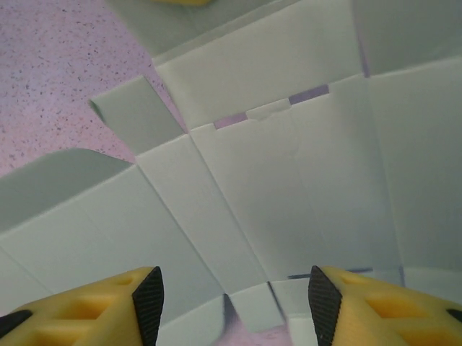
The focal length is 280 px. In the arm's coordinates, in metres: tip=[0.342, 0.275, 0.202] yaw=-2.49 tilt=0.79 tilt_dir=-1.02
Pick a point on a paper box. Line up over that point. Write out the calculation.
Paper box: pixel (333, 167)
Where the gripper would land: (217, 274)
Gap right in the picture ≈ 0.063 m
Gap up in the picture ≈ 0.061 m
Picture right, in the arm's axes = (cos(yaw), sin(yaw)) = (cos(-2.49), sin(-2.49)) = (-0.795, -0.606)
Picture up, in the arm's axes = (-sin(yaw), cos(yaw)) = (0.606, -0.795)
Move = gap right × picture right + gap up × picture up = 0.063 × (-0.795, -0.606) + 0.061 × (0.606, -0.795) = (-0.013, -0.087) m
Target = tip + move = (0.342, 0.275) + (-0.013, -0.087) = (0.329, 0.188) m
Length of the move = √((-0.013)² + (-0.087)²) = 0.088 m
Lined up already (within 0.02 m)? 0.088 ≥ 0.02, so no
